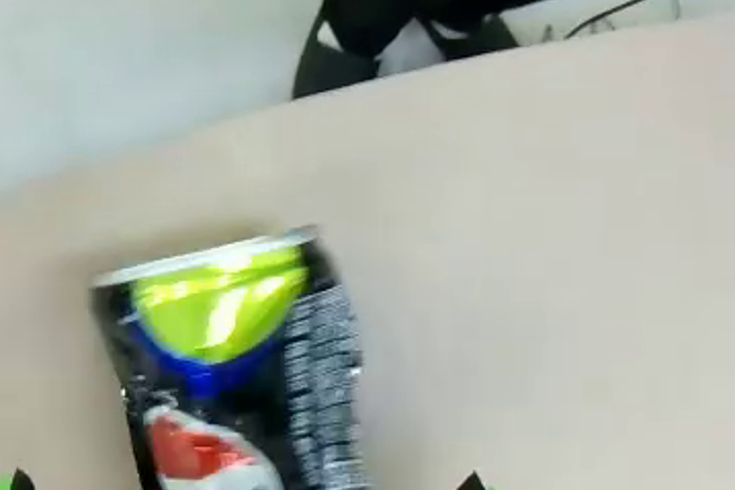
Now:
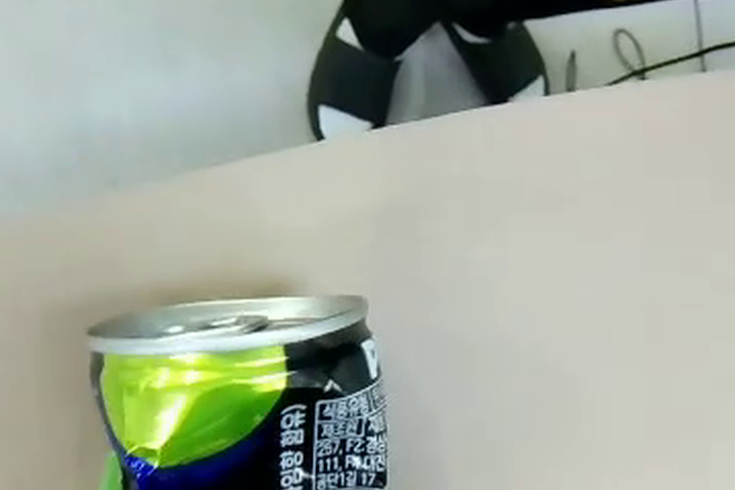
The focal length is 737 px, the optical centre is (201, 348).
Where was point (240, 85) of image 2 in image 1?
[227, 89]
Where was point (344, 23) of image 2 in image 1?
[324, 27]
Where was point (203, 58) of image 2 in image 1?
[189, 64]
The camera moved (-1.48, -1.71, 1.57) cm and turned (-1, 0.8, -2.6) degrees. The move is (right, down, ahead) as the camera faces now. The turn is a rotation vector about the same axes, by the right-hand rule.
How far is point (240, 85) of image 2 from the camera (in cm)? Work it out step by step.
In image 1: (227, 89)
Lens distortion: too large to triangulate
Depth: about 91.1 cm
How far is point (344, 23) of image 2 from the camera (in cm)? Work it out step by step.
In image 1: (324, 27)
Lens distortion: too large to triangulate
Depth: about 79.7 cm
